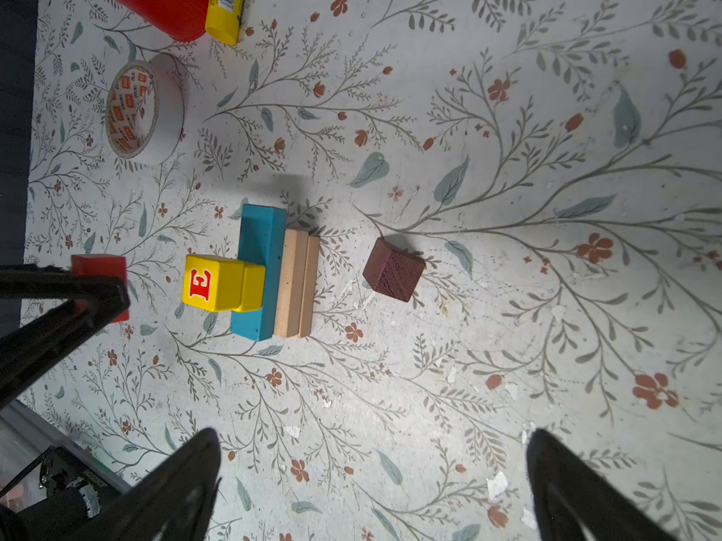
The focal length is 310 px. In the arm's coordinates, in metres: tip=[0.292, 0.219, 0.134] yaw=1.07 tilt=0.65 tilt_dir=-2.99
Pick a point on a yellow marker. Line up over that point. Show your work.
Yellow marker: pixel (224, 19)
Where the gripper would land: (448, 357)
Gap right in the image ~ -0.179 m
Gap up in the image ~ 0.258 m
Image right, in the arm's axes = (cos(yaw), sin(yaw)) = (cos(1.07), sin(1.07)) = (0.480, 0.877)
Image up, in the arm's axes = (-sin(yaw), cos(yaw)) = (-0.877, 0.480)
Move = gap right * image right + gap up * image up = -0.179 * (0.480, 0.877) + 0.258 * (-0.877, 0.480) = (-0.312, -0.033) m
Goal = tip + move = (0.292, 0.219) + (-0.312, -0.033) = (-0.020, 0.186) m
Length of the move = sqrt((-0.312)**2 + (-0.033)**2) = 0.314 m
Lined up before moving (within 0.02 m)? 0.314 >= 0.02, so no
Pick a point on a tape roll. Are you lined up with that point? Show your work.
Tape roll: pixel (144, 109)
Where the gripper would land: (448, 357)
Gap right in the image ~ -0.324 m
Gap up in the image ~ 0.225 m
Image right, in the arm's axes = (cos(yaw), sin(yaw)) = (cos(1.07), sin(1.07)) = (0.480, 0.877)
Image up, in the arm's axes = (-sin(yaw), cos(yaw)) = (-0.877, 0.480)
Move = gap right * image right + gap up * image up = -0.324 * (0.480, 0.877) + 0.225 * (-0.877, 0.480) = (-0.353, -0.176) m
Goal = tip + move = (0.292, 0.219) + (-0.353, -0.176) = (-0.061, 0.043) m
Length of the move = sqrt((-0.353)**2 + (-0.176)**2) = 0.394 m
Lined up (within 0.02 m)? 0.394 >= 0.02, so no
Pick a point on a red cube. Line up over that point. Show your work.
Red cube: pixel (101, 267)
Where the gripper would land: (448, 357)
Gap right in the image ~ -0.142 m
Gap up in the image ~ 0.055 m
Image right, in the arm's axes = (cos(yaw), sin(yaw)) = (cos(1.07), sin(1.07)) = (0.480, 0.877)
Image up, in the arm's axes = (-sin(yaw), cos(yaw)) = (-0.877, 0.480)
Move = gap right * image right + gap up * image up = -0.142 * (0.480, 0.877) + 0.055 * (-0.877, 0.480) = (-0.116, -0.098) m
Goal = tip + move = (0.292, 0.219) + (-0.116, -0.098) = (0.176, 0.121) m
Length of the move = sqrt((-0.116)**2 + (-0.098)**2) = 0.152 m
Lined up before moving (within 0.02 m)? 0.152 >= 0.02, so no
